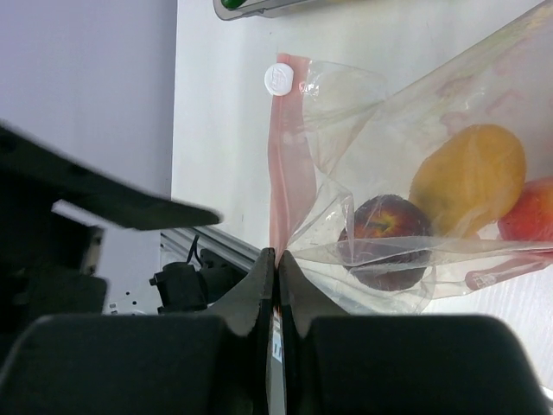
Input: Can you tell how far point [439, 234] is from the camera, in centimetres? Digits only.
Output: 26.6
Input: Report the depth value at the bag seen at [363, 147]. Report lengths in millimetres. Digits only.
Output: 354
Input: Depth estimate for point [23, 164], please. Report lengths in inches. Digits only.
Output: 6.1
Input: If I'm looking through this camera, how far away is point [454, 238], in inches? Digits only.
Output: 10.6
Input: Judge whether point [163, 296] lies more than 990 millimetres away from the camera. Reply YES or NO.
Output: NO.
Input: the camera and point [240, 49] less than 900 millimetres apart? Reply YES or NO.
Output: YES.
